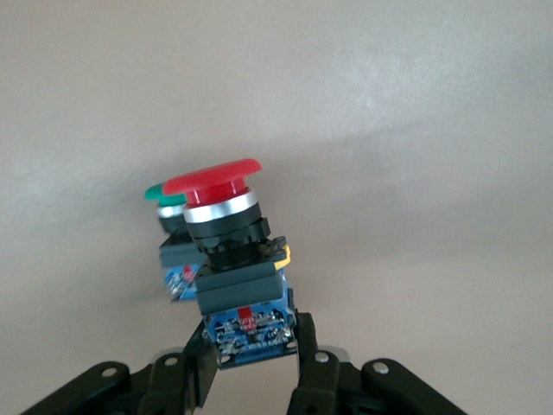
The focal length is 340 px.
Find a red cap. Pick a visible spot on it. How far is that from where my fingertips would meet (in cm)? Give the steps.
Where the fingertips would meet: at (256, 330), depth ≈ 16.4 cm
Red cap: at (218, 183), depth ≈ 12.2 cm
Ahead = object depth - fingertip depth = 12.2 - 16.4 = -4.2 cm
Right of the fingertips ≈ -1.1 cm
Down from the fingertips ≈ -6.9 cm
Total distance = √(ahead² + right² + down²) = √((-4.2)² + (-1.1)² + (-6.9)²) = 8.2 cm
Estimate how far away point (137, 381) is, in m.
0.112
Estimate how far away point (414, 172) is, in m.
0.225
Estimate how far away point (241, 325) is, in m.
0.129
